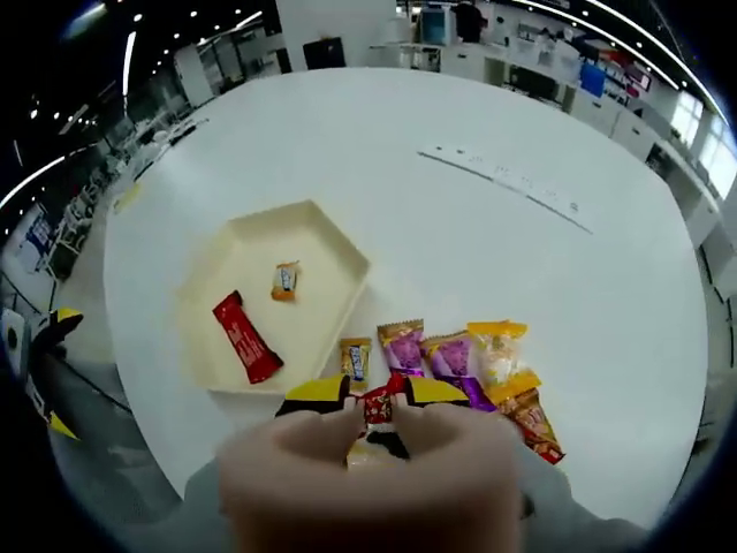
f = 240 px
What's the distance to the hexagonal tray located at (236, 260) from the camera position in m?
0.255 m
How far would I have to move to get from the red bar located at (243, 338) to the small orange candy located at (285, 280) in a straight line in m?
0.068 m
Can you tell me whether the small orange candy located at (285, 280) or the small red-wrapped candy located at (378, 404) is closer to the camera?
the small red-wrapped candy
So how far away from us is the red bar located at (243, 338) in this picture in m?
0.190 m
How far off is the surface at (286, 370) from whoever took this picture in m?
0.186 m
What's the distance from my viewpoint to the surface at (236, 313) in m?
0.202 m
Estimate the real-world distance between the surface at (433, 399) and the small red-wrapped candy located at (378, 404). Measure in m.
0.043 m
